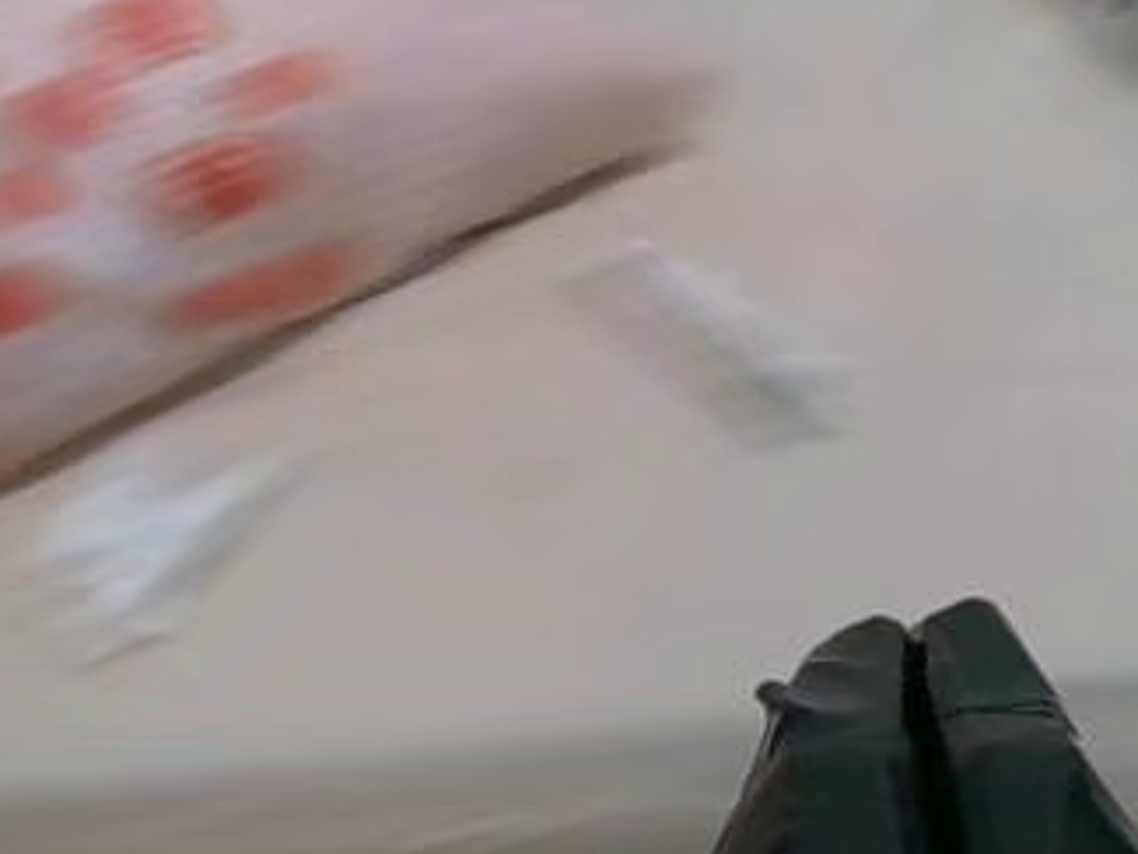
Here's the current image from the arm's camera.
Judging by eye, the small white scrap at pixel x=148, y=523 is 0.503 m from the camera.
The pillow lies at roughly 0.485 m from the camera.
The estimated width of the small white scrap at pixel x=148, y=523 is 0.084 m.
